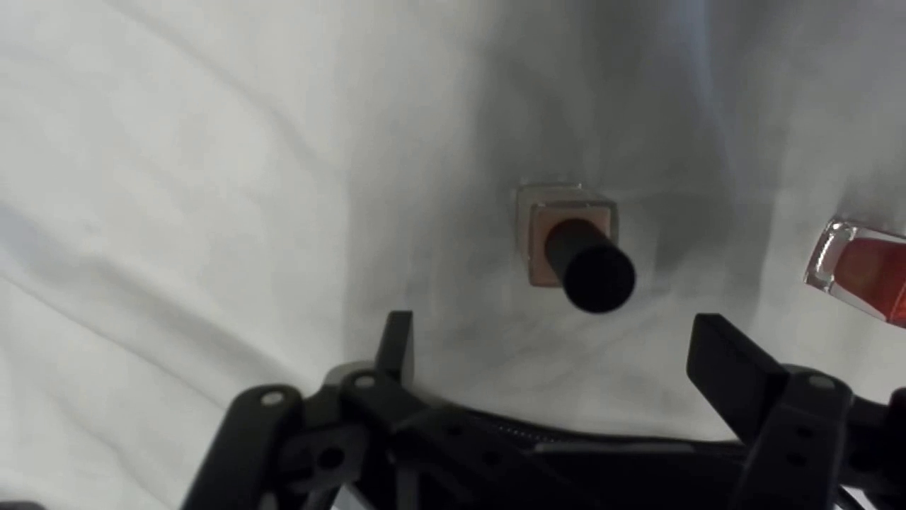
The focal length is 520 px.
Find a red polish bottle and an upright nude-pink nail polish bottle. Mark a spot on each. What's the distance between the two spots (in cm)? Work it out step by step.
Red polish bottle: pixel (867, 273), depth: about 17.2 cm
Upright nude-pink nail polish bottle: pixel (541, 248), depth: about 15.5 cm
Gap across the image: about 11.1 cm
Depth gap = 17.2 - 15.5 = 1.7 cm
Distance = sqrt(gap across the image^2 + depth gap^2) = sqrt(11.1^2 + 1.7^2) = 11.2 cm
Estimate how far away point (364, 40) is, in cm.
18.3
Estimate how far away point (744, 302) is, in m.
0.202
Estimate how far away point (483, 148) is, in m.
0.191
